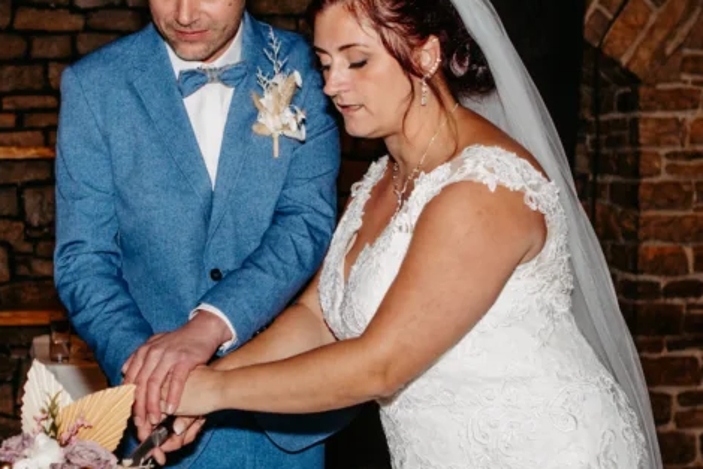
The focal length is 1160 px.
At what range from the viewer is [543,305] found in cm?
204

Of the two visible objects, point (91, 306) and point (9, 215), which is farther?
point (9, 215)

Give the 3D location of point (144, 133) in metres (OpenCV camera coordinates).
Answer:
(-0.40, -0.20, 2.24)

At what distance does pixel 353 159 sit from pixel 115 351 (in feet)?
11.9

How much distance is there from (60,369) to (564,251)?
2.50m

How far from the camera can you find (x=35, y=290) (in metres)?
5.48

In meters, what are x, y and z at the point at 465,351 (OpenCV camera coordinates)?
(0.20, 0.20, 2.02)

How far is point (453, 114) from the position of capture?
6.97 ft

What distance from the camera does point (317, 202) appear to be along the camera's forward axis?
7.63 feet

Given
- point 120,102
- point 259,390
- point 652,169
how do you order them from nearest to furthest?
1. point 259,390
2. point 120,102
3. point 652,169

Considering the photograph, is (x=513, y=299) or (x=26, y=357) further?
(x=26, y=357)

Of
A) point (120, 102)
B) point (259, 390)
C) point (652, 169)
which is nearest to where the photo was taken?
point (259, 390)

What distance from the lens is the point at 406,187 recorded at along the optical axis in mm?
2129

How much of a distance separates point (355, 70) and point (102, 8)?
148 inches

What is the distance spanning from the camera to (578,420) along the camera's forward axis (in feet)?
6.63

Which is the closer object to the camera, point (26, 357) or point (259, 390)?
point (259, 390)

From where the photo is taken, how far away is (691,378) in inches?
216

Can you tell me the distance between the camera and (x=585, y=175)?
5791mm

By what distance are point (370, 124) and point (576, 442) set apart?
651mm

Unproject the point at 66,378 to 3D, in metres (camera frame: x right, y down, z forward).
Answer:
(-1.01, 0.51, 4.09)

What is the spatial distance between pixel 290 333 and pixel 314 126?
42 centimetres

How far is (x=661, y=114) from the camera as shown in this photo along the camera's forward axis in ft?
17.6

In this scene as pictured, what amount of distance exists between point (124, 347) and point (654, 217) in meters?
3.73
